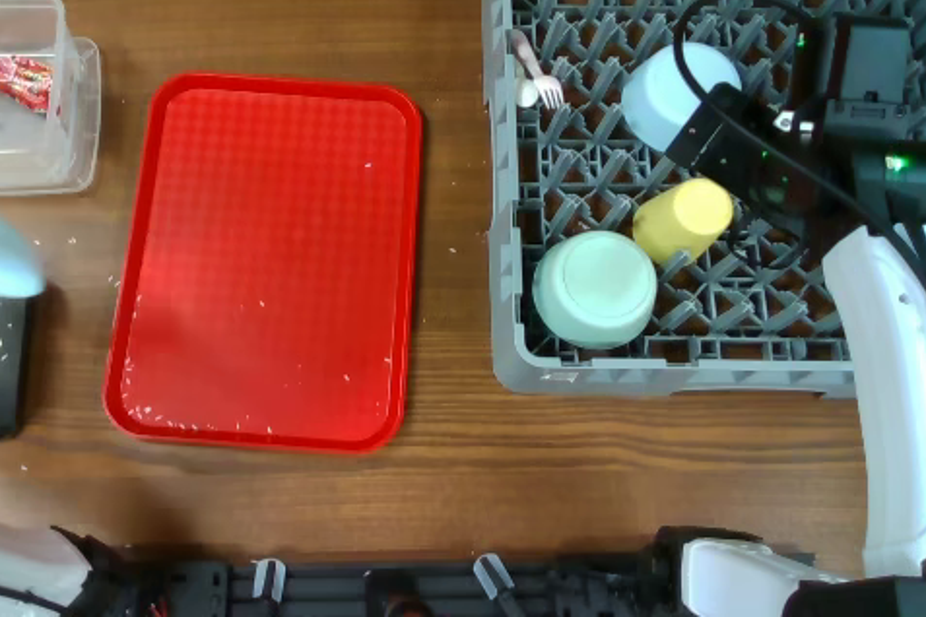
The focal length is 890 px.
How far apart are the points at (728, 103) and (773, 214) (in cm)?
8.9
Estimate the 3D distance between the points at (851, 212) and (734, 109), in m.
0.22
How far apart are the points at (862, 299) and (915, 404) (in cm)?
6.4
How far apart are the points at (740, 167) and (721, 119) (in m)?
0.04
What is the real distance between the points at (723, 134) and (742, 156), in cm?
2.1
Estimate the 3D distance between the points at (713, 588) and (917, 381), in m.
0.27
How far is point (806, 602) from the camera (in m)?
0.46
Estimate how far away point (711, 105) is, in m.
0.67
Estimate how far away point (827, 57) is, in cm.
53.9
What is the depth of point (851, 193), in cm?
47.0
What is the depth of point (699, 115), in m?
0.67
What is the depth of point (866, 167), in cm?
47.3
